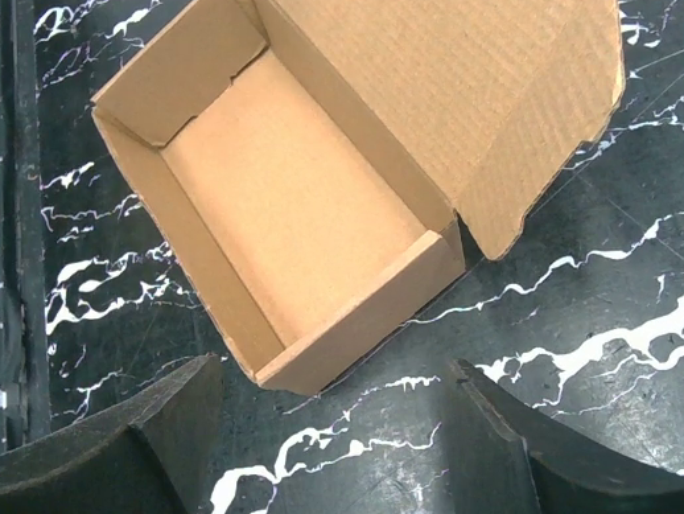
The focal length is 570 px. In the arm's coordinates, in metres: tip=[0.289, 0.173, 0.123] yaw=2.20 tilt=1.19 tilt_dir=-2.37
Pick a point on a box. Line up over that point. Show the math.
Box: pixel (333, 66)
Where the gripper would land: (421, 411)
Error right in the image ≈ -0.019 m
Error up in the image ≈ 0.139 m
Image right, in the arm's axes = (cos(yaw), sin(yaw)) = (cos(2.20), sin(2.20)) = (-0.589, 0.808)
Image up, in the arm's axes = (-sin(yaw), cos(yaw)) = (-0.808, -0.589)
Move = error right × image right + error up × image up = -0.019 × (-0.589, 0.808) + 0.139 × (-0.808, -0.589) = (-0.101, -0.097) m
Goal = tip + move = (0.289, 0.173) + (-0.101, -0.097) = (0.188, 0.076) m
Distance to move = √((-0.101)² + (-0.097)²) = 0.140 m
Already lined up (within 0.02 m)? 0.140 ≥ 0.02, so no
